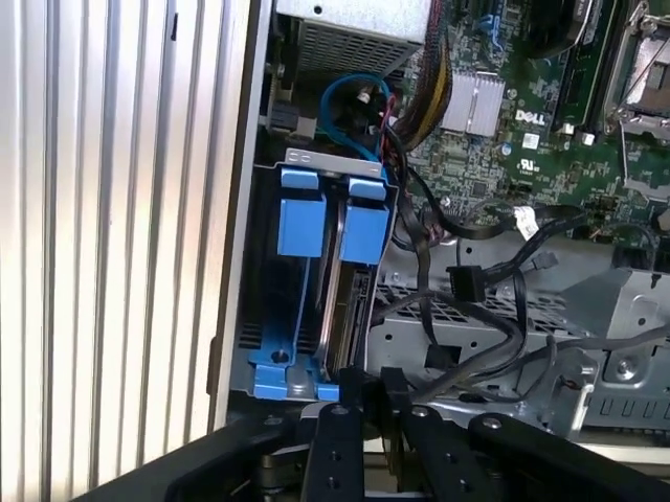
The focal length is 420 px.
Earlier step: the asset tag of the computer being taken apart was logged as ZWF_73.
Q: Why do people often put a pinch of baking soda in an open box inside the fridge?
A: Baking soda helps absorb unpleasant smells in the fridge.
Q: Which is nearest the camera out of the surface at (420, 377) and the surface at (304, 289)?
A: The surface at (304, 289).
Q: The surface at (340, 231) and the surface at (612, 56): which is further from the camera?
A: The surface at (612, 56).
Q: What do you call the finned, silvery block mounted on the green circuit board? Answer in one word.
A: Heatsink
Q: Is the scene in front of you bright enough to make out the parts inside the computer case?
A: Yes, the lighting is bright enough to see the parts clearly, though some gaps are in deep shadow.
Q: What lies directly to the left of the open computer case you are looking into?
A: A ridged, silvery metal surface lies to the left of the open case.
Q: Compare the depth of the surface at (269, 434) and the disk located at (337, 310). Which is farther?
A: The disk located at (337, 310).
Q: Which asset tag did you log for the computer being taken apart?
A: Asset tag ZWF_73
